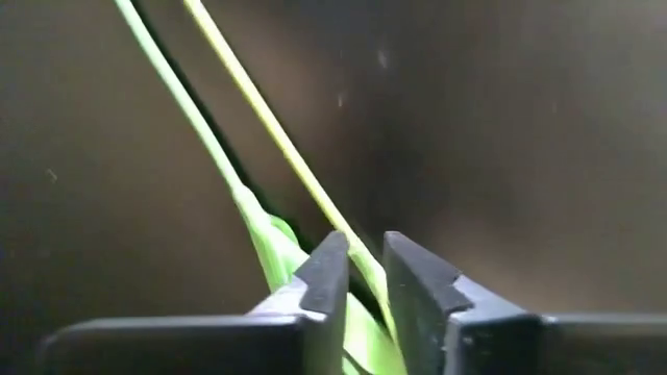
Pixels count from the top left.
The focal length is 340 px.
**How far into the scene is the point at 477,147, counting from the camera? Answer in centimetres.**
12.4

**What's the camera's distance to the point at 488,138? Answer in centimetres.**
12.3

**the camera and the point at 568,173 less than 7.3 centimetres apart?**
no

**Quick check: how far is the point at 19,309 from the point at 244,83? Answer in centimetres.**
14.2

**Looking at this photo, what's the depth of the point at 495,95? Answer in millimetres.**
121

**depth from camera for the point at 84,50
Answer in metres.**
0.128

